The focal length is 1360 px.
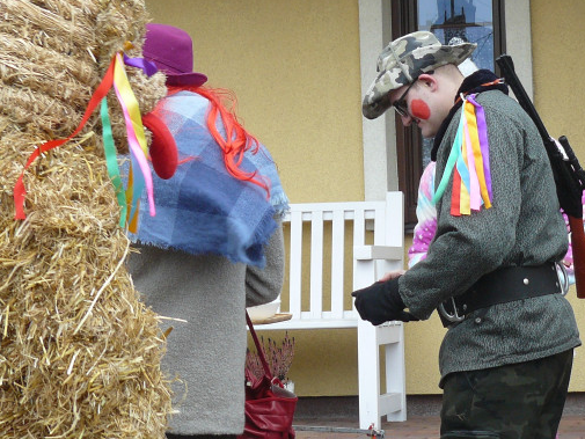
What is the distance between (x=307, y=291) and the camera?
7.69m

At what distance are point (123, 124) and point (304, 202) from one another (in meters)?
5.07

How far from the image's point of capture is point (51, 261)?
2509 mm

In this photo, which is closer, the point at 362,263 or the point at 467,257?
the point at 467,257

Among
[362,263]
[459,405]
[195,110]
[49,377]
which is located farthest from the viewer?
[362,263]

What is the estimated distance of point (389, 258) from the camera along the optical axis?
6930 mm

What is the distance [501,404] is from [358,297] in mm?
526

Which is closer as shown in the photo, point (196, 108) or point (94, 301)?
point (94, 301)

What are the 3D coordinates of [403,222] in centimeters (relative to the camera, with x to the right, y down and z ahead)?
(61, 2, 745)

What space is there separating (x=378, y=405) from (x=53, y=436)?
4467 mm

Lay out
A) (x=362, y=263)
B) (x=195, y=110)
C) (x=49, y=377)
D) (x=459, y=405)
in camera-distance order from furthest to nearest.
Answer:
1. (x=362, y=263)
2. (x=459, y=405)
3. (x=195, y=110)
4. (x=49, y=377)

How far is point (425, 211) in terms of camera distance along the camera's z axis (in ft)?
13.9

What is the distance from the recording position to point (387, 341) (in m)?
7.10

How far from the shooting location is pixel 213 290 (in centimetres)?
332

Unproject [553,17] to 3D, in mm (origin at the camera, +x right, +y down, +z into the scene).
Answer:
(1436, -1110, 7461)

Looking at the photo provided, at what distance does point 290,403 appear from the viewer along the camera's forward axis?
369cm

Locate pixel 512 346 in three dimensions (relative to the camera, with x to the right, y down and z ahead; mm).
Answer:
(616, 357, 3805)

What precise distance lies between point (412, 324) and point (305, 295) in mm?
633

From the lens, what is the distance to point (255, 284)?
3.58 m

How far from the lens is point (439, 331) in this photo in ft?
24.7

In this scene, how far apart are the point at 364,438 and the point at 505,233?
3154mm

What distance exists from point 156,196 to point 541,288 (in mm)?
1256
